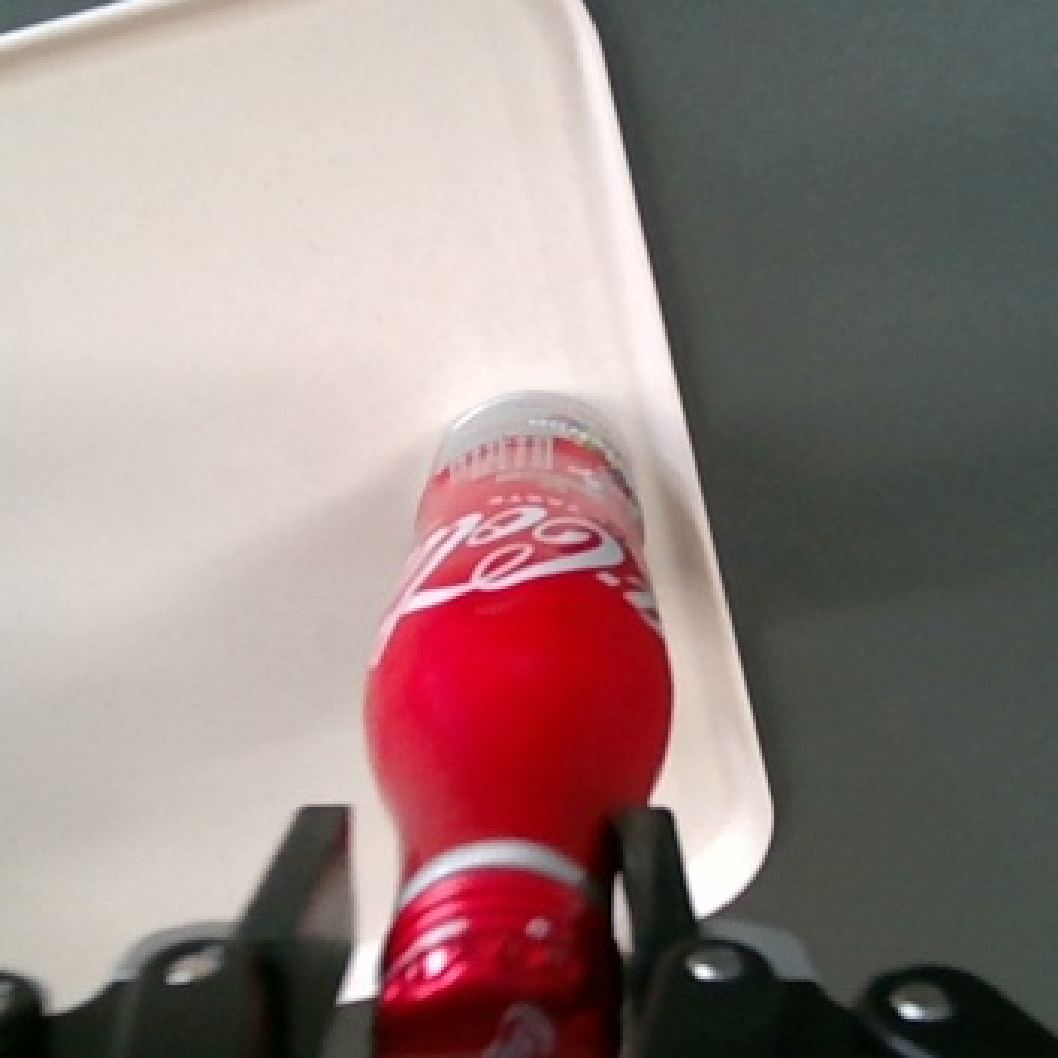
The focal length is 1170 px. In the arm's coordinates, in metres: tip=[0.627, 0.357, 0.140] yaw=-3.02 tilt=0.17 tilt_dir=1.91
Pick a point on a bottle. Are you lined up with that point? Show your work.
Bottle: pixel (515, 687)
Where the gripper would land: (466, 870)
Gap right in the image ≈ 0.008 m
Gap up in the image ≈ 0.021 m
Image right, in the arm's axes = (cos(yaw), sin(yaw)) = (cos(-3.02), sin(-3.02)) = (-0.993, -0.121)
Image up, in the arm's axes = (-sin(yaw), cos(yaw)) = (0.121, -0.993)
Move = gap right × image right + gap up × image up = 0.008 × (-0.993, -0.121) + 0.021 × (0.121, -0.993) = (-0.005, -0.022) m
New position = tip + move = (0.627, 0.357) + (-0.005, -0.022) = (0.622, 0.335) m
Distance to move = √((-0.005)² + (-0.022)²) = 0.023 m
Lined up (within 0.02 m)? 0.023 ≥ 0.02, so no
